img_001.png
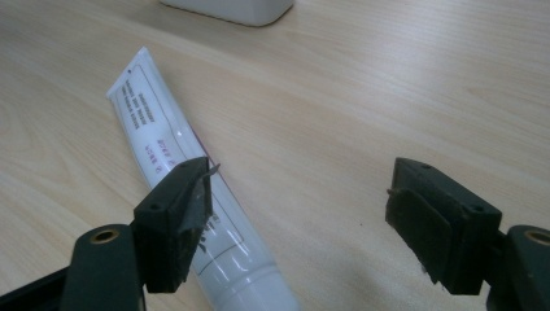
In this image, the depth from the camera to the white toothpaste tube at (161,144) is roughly 5 inches.
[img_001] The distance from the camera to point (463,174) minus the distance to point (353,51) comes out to -3 inches.
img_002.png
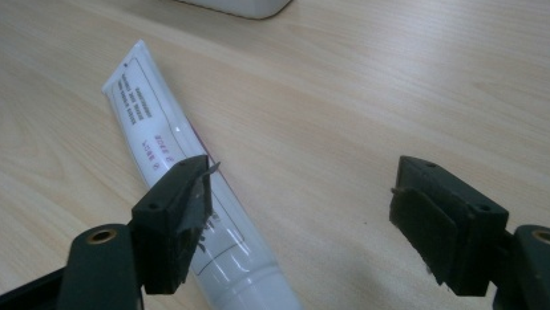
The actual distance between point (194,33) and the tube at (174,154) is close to 6 inches.
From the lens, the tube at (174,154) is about 5 inches away.
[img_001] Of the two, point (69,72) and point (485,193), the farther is point (69,72).
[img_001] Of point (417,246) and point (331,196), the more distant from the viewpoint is point (331,196).
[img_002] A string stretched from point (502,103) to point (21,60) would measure 14 inches.
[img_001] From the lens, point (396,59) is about 8 inches away.
